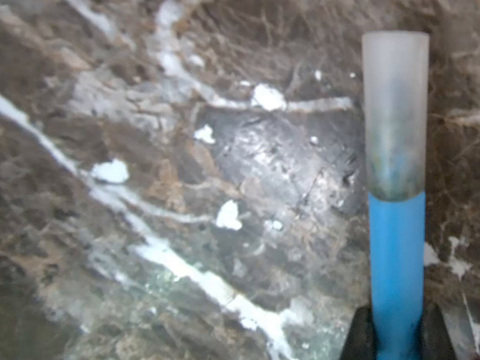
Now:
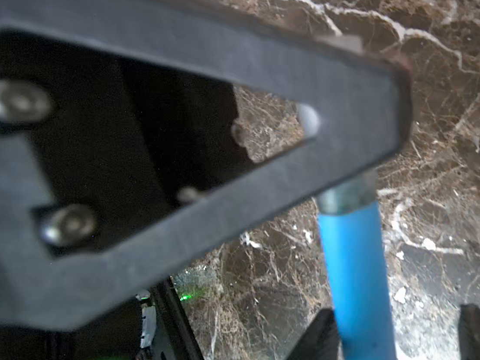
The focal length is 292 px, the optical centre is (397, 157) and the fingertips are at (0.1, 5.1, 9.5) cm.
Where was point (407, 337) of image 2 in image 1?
[260, 285]
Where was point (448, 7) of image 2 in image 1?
out of view
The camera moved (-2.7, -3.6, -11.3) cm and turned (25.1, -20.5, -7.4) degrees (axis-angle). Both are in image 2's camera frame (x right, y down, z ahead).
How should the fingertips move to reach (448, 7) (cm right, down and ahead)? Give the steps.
Same point in image 1: out of view, so can't triangulate
Depth: about 22.6 cm
Right of the camera: about 3.9 cm
Down from the camera: about -10.8 cm
From the fingertips = (right, down, depth) - fingertips = (3.9, -10.8, 22.6) - (0.1, 5.1, 9.5) = (3.8, -15.9, 13.1) cm
Would the fingertips close on that exact spot? no
